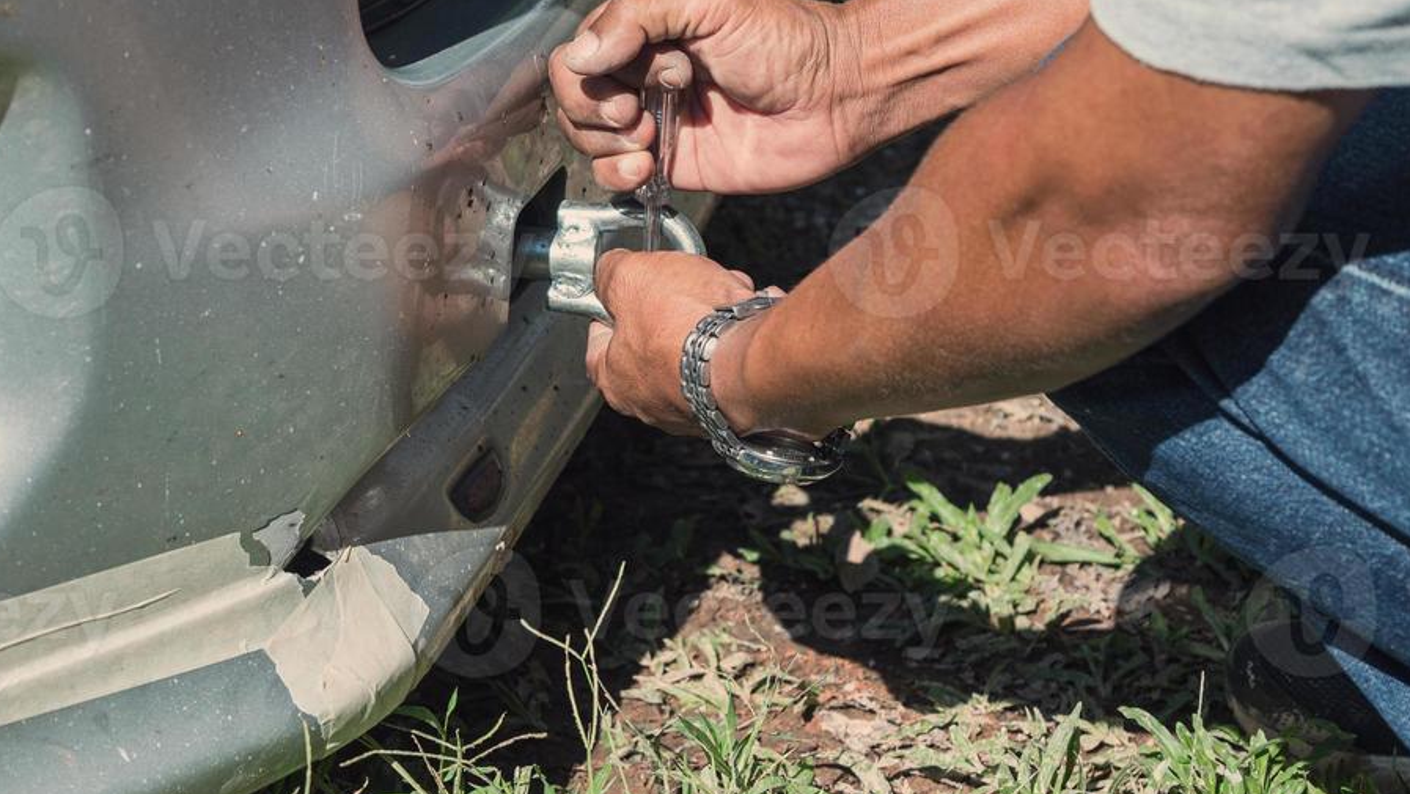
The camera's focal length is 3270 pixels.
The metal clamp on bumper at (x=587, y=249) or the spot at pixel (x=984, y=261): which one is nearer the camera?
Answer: the spot at pixel (x=984, y=261)
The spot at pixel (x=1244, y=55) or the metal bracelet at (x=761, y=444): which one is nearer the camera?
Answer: the spot at pixel (x=1244, y=55)
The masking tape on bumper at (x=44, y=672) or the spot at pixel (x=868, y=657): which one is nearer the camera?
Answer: the masking tape on bumper at (x=44, y=672)
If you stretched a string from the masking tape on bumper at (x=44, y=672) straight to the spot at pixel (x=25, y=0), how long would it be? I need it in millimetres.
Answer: 282 mm
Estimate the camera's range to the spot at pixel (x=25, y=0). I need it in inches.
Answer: 47.7 in
